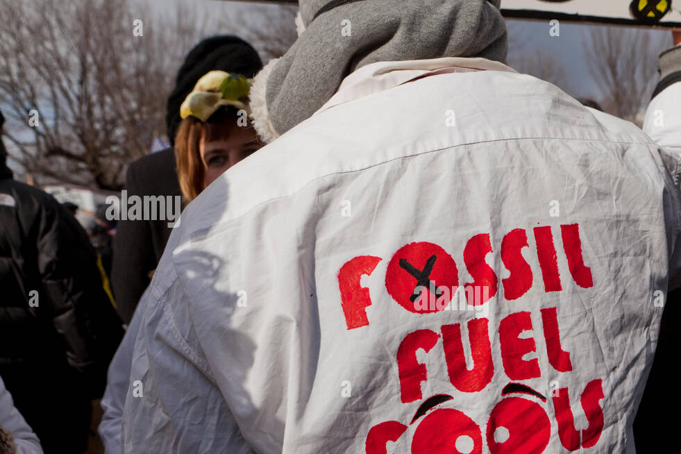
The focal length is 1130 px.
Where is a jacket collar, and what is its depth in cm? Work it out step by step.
Location: (403, 74)
Endpoints: (313, 114), (515, 71)
Size in pixels = √((515 − 313)² + (114 − 71)²) = 207 px
Actual size ≈ 21.2 cm
Distance from the camera = focal length × actual size ÷ size in pixels = 1130 × 21.2 ÷ 207 = 115.7 cm
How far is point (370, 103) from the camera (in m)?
1.140
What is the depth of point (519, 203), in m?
1.142
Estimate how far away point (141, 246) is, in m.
2.149
